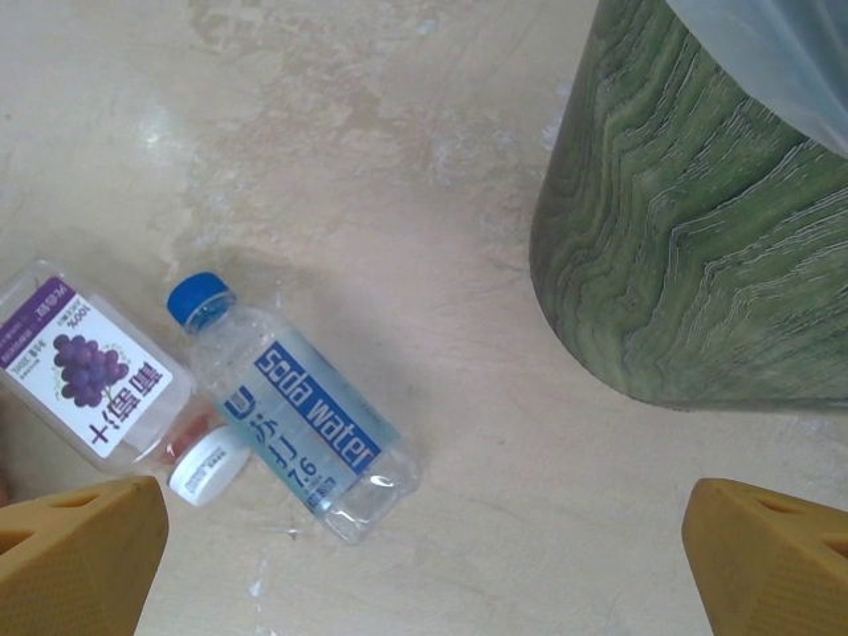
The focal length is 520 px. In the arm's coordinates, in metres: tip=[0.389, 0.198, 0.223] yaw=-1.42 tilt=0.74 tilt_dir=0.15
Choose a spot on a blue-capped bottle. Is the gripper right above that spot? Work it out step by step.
Blue-capped bottle: pixel (346, 463)
Where the gripper would land: (427, 474)
Offset right in the image ≈ -0.037 m
Offset up in the image ≈ 0.007 m
Image right, in the arm's axes = (cos(yaw), sin(yaw)) = (cos(-1.42), sin(-1.42)) = (0.150, -0.989)
Image up, in the arm's axes = (-sin(yaw), cos(yaw)) = (0.989, 0.150)
Move = offset right × image right + offset up × image up = -0.037 × (0.150, -0.989) + 0.007 × (0.989, 0.150) = (0.001, 0.038) m
Target = tip + move = (0.389, 0.198) + (0.001, 0.038) = (0.390, 0.236) m
Length of the move = √(0.001² + 0.038²) = 0.038 m
Lined up (within 0.02 m)? 0.038 ≥ 0.02, so no
